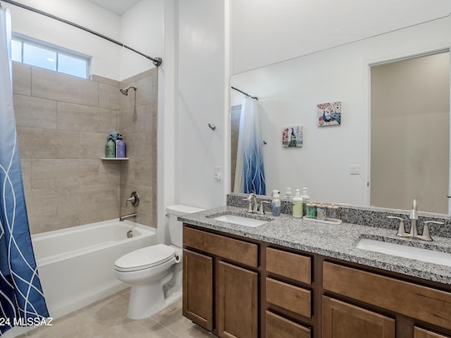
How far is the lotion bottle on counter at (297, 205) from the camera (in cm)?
164.4
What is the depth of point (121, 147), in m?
2.826
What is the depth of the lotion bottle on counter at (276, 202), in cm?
172.2
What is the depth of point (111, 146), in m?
2.818
